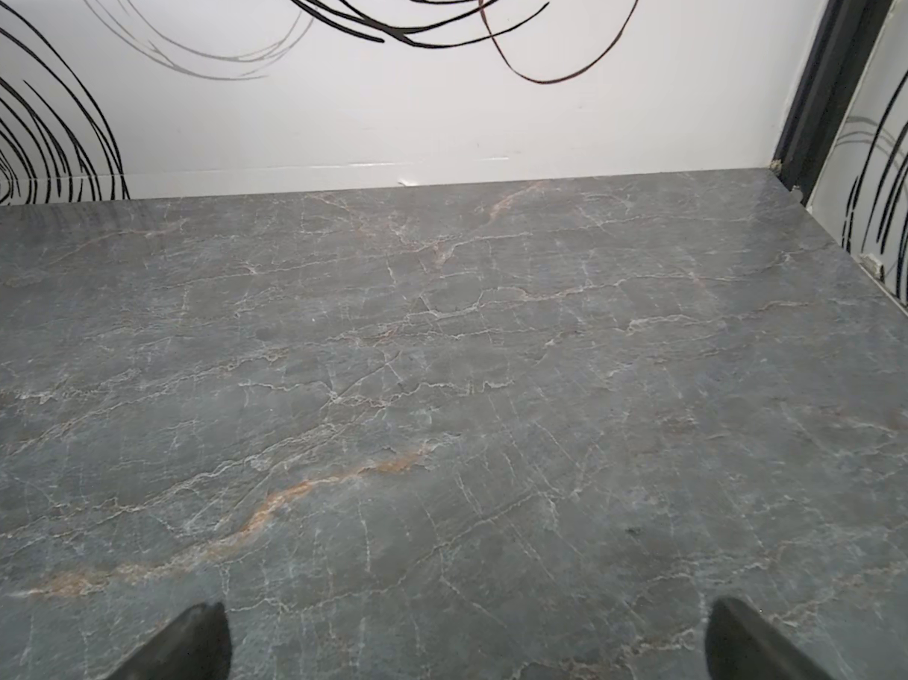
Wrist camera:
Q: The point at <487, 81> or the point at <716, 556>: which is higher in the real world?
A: The one that's higher is the point at <487, 81>.
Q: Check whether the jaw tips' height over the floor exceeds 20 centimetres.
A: No
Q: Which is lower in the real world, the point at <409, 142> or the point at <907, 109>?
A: Of the point at <409, 142> and the point at <907, 109>, the point at <409, 142> is lower.
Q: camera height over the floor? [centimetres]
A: The camera is 19.4 centimetres above the floor.
